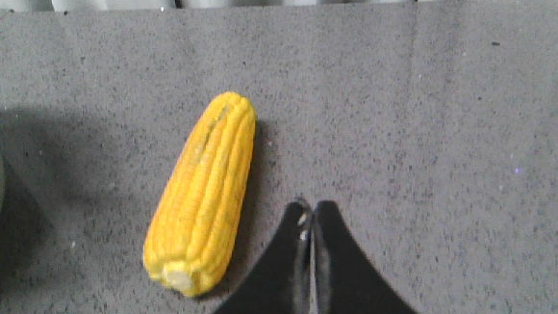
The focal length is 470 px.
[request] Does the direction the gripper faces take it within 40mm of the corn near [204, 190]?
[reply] No
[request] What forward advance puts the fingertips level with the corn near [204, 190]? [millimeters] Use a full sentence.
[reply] For the fingertips to be even with the corn near [204, 190], the arm must advance 148mm.
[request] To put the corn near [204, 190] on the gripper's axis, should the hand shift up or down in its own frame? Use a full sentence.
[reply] For pointing at the corn near [204, 190], the required vertical shift in the end effector's frame is down.
